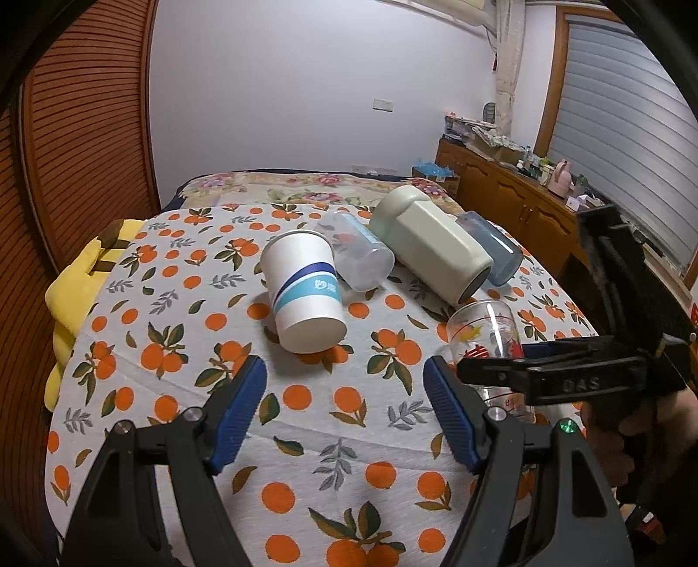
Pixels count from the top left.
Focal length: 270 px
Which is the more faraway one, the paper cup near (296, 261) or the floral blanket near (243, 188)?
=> floral blanket
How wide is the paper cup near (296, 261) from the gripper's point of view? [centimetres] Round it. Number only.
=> 5
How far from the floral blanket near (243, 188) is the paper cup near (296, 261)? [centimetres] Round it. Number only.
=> 106
